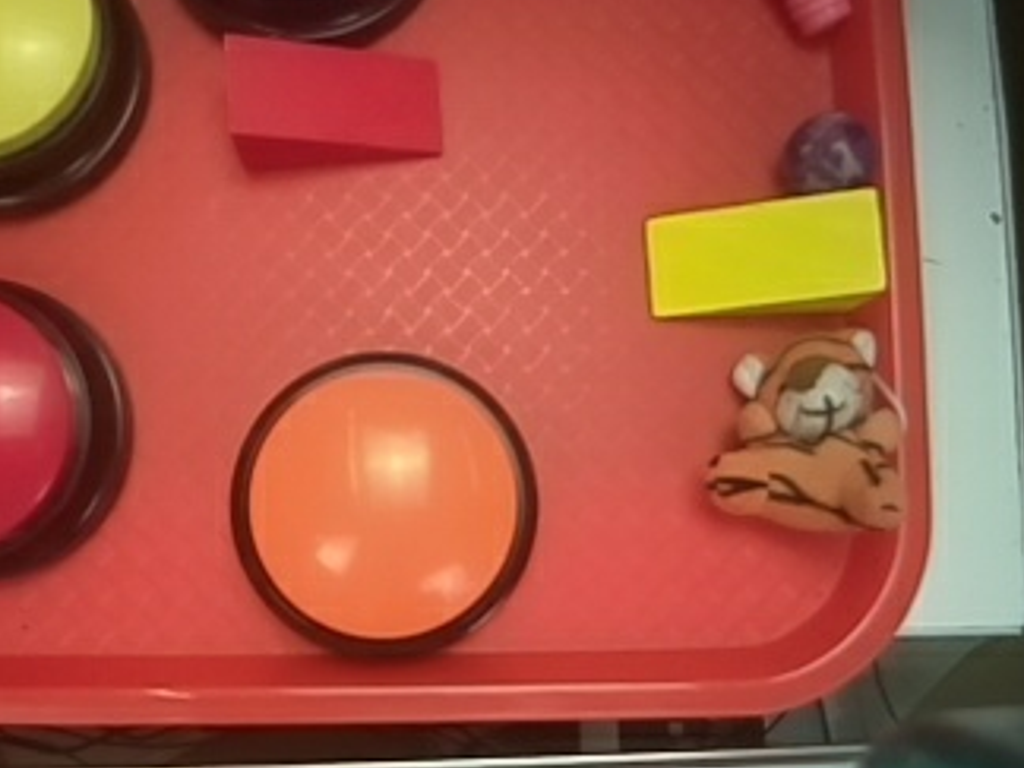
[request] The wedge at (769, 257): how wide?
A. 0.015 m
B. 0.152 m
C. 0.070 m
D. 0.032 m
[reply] D
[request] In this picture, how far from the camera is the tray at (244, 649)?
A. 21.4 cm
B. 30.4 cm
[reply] B
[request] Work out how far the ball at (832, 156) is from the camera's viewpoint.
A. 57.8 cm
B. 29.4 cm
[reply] B
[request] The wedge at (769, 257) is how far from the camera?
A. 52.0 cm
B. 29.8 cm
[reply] B
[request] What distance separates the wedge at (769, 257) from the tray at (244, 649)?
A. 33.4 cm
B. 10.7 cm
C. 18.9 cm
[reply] C
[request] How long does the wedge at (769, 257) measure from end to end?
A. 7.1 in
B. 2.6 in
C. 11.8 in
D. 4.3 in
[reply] B
